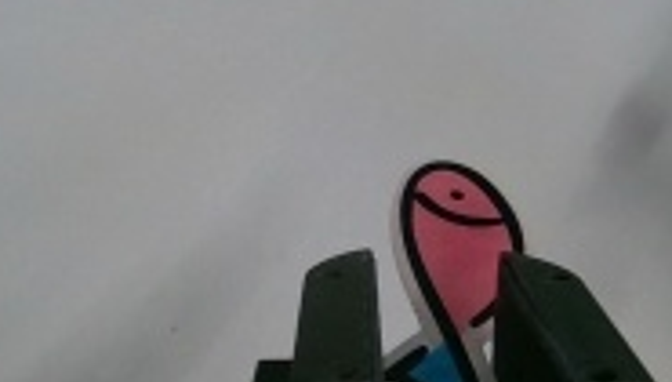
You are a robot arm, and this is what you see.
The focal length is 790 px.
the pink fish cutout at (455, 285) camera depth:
3.9 in.
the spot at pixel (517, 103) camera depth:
13.0 in.
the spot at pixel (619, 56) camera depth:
14.7 in.
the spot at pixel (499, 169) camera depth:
11.9 in.
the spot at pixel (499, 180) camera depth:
11.7 in.
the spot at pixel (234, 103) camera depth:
11.1 in.
